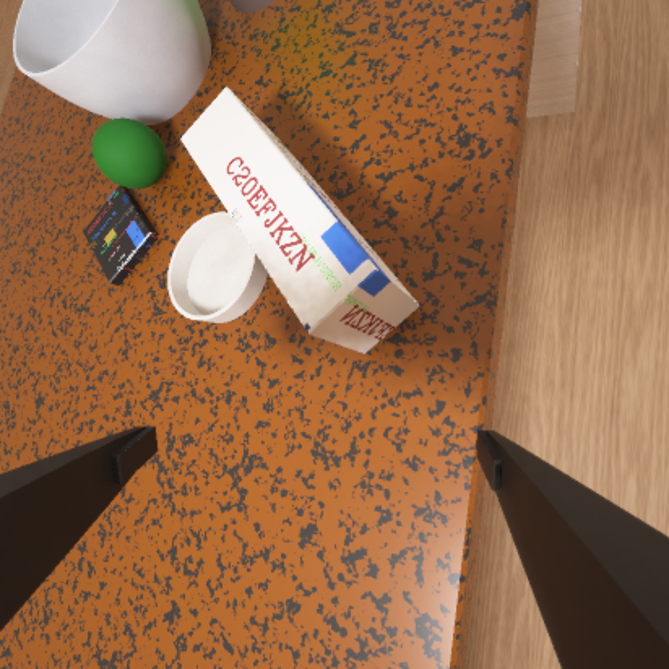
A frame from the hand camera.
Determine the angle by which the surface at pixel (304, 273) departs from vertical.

around 90 degrees

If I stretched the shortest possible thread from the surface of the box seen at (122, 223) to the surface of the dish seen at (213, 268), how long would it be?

around 4 cm

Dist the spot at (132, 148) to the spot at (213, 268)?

around 9 cm

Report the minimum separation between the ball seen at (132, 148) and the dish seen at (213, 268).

around 6 cm

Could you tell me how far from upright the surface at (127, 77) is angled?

around 6 degrees

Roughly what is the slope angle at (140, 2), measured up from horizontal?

around 89 degrees

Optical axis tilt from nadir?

around 31 degrees

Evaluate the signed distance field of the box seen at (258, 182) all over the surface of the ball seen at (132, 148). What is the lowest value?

around 7 cm

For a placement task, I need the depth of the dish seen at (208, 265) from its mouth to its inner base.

around 1 cm

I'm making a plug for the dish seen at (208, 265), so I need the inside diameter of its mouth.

around 6 cm

